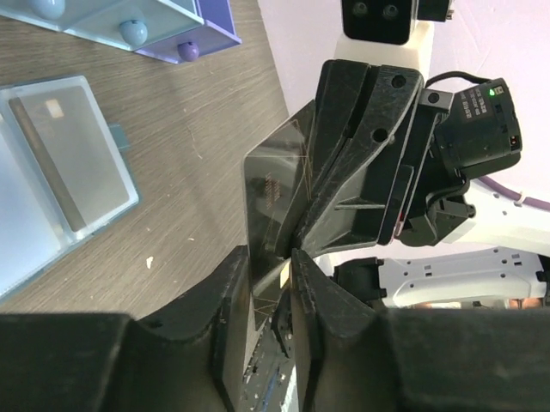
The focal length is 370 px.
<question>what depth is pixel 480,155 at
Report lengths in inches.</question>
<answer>10.6 inches</answer>
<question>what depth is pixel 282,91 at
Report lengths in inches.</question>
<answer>28.8 inches</answer>
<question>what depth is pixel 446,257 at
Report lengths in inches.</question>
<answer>19.7 inches</answer>
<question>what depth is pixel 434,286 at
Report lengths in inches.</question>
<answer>19.2 inches</answer>
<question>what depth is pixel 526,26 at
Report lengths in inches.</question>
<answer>23.9 inches</answer>
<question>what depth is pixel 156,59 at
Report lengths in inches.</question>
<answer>14.2 inches</answer>
